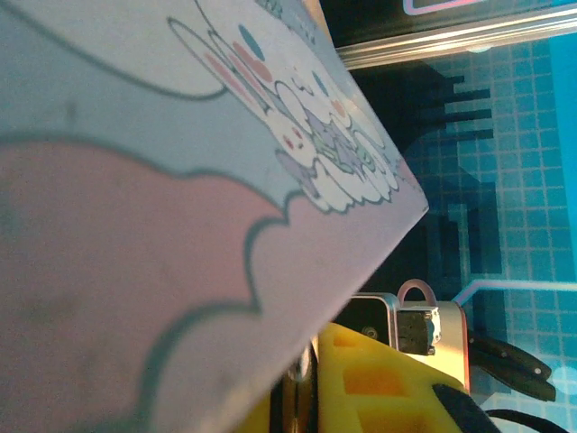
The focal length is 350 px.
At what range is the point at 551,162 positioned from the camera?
63.9 cm

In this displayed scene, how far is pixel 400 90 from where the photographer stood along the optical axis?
29.86 inches

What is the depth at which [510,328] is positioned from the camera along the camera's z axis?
0.613 m

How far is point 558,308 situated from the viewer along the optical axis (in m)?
0.594

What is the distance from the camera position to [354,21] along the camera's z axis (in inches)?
28.01

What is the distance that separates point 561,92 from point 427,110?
0.236 meters

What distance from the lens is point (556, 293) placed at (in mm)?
599

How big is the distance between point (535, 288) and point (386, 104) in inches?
18.03

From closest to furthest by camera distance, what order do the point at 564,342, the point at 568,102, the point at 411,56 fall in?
1. the point at 564,342
2. the point at 568,102
3. the point at 411,56

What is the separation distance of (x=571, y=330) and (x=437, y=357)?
0.996ft

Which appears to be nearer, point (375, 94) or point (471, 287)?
point (471, 287)

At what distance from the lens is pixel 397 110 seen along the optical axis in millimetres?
754

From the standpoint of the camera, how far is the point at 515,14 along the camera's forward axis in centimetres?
67.2

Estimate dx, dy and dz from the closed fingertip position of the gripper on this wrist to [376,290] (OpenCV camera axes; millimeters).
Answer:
(174, 113, 607)

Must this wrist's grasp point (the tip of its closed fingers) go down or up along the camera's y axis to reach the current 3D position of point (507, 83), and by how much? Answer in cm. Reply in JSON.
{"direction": "up", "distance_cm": 29.7}

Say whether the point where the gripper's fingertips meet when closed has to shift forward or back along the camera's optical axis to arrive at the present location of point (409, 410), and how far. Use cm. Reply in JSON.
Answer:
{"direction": "back", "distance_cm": 3.6}

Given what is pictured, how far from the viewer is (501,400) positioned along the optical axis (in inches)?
23.57

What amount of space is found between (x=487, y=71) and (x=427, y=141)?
181 millimetres

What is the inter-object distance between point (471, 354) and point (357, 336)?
55.1cm

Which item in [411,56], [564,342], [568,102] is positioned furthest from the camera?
[411,56]

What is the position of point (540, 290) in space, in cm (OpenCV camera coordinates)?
(44.2, 13.1, 60.8)

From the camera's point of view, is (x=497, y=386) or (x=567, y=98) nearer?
(x=497, y=386)

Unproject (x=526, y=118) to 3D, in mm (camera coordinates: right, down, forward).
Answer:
(457, -187, 667)

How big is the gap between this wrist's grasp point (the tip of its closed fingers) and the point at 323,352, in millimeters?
21

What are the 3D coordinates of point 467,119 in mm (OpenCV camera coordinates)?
(361, -194, 702)

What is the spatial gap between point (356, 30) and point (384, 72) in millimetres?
109

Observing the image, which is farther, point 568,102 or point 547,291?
point 568,102
